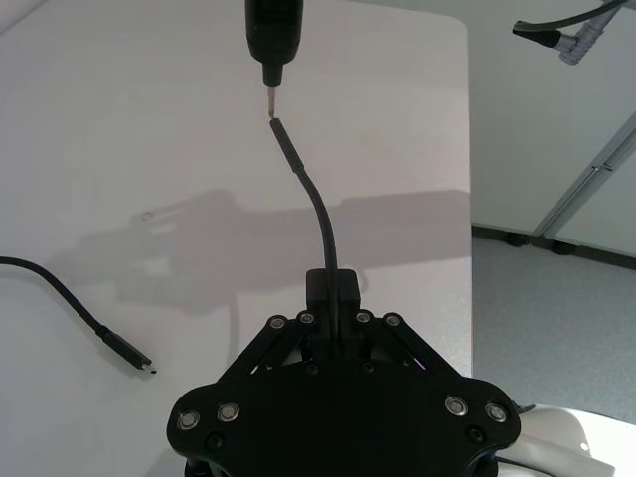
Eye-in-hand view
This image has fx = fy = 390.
Given the spot at x=357, y=239 and the spot at x=80, y=317, return the one closer to the camera.
spot at x=80, y=317

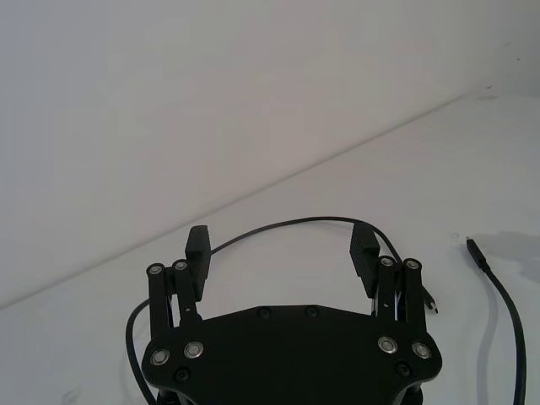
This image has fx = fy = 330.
Given the spot at x=501, y=150 and the spot at x=459, y=103, return the one closer to the camera.
spot at x=501, y=150

